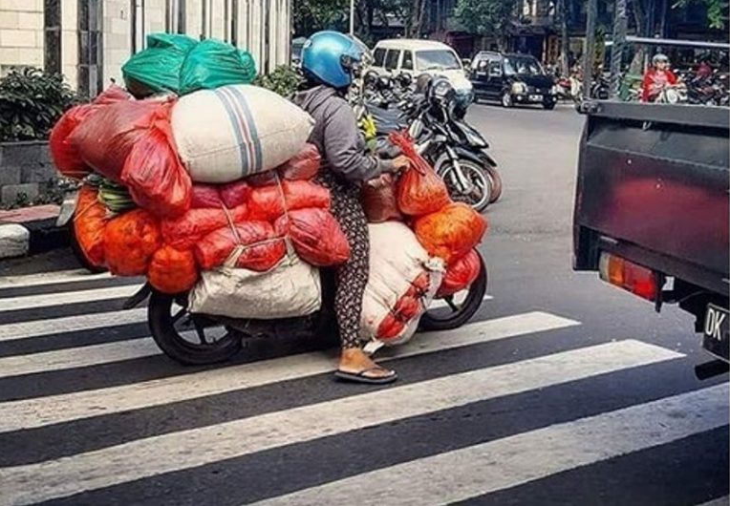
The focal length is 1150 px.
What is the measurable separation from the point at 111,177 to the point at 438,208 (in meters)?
1.76

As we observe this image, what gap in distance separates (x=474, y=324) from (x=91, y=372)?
2.32 m

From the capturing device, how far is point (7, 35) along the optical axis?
504 inches

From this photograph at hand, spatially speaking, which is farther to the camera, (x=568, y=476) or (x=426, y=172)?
(x=426, y=172)

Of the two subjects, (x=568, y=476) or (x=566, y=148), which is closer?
(x=568, y=476)

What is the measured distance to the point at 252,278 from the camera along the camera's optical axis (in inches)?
219

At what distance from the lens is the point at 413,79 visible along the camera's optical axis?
14.8 m

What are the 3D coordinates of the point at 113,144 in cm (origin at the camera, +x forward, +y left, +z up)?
(538, 118, 51)

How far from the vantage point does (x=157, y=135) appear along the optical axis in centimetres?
534

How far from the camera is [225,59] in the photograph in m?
6.09

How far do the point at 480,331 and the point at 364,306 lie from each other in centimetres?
112

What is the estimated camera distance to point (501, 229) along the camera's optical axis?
10844 mm

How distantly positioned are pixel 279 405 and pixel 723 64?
260 cm

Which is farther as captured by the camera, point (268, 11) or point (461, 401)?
point (268, 11)

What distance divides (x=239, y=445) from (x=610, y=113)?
2.05 m

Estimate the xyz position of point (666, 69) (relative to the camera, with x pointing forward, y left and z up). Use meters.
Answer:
(7.02, -1.84, 1.12)

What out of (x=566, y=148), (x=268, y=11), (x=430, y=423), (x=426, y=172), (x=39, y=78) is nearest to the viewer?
(x=430, y=423)

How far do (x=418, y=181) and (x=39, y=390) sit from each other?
2209 mm

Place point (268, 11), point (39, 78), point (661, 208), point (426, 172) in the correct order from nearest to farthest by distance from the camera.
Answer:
point (661, 208) < point (426, 172) < point (39, 78) < point (268, 11)

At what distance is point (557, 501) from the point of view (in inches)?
167

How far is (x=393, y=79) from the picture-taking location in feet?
49.9

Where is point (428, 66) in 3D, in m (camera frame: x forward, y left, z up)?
(31.75, -1.75, 5.16)

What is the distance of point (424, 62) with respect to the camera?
3197cm
